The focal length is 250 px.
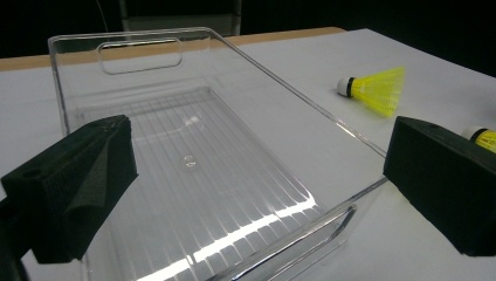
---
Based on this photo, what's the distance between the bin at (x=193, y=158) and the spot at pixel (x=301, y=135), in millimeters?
101 millimetres

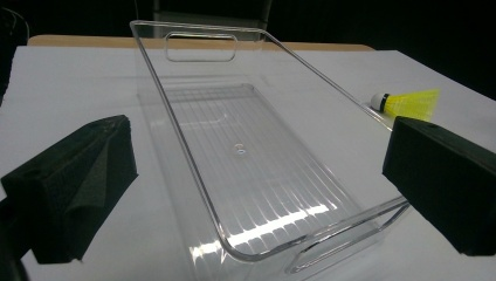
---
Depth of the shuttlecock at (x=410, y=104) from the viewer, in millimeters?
341 millimetres

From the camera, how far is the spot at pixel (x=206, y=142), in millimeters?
252 millimetres

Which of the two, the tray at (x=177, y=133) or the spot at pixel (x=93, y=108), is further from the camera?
the spot at pixel (x=93, y=108)

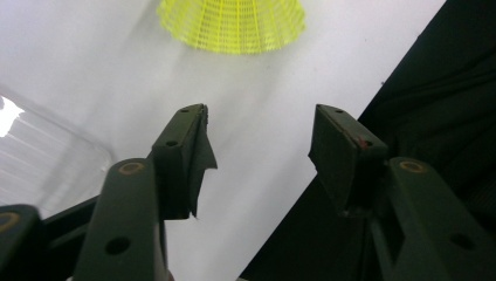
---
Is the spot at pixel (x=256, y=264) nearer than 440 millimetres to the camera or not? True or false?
true

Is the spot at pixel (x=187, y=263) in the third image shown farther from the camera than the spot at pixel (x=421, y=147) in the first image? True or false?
true

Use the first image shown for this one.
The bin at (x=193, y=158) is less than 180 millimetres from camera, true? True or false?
false

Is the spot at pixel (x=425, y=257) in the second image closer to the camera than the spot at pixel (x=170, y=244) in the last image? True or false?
false

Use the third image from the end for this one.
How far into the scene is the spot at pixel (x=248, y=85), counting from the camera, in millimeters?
253 millimetres

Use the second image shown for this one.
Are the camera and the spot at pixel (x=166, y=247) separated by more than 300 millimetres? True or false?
false

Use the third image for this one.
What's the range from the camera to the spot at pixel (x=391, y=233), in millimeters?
71 millimetres

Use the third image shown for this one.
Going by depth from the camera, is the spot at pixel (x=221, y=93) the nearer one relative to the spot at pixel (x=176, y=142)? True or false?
false

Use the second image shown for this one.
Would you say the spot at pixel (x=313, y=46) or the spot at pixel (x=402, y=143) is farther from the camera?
the spot at pixel (x=313, y=46)

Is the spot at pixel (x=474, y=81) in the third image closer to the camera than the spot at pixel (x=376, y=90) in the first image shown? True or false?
true

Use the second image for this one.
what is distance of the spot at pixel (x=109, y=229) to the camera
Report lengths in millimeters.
165 millimetres

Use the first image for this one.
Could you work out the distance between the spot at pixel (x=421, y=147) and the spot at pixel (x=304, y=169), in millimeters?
167 millimetres

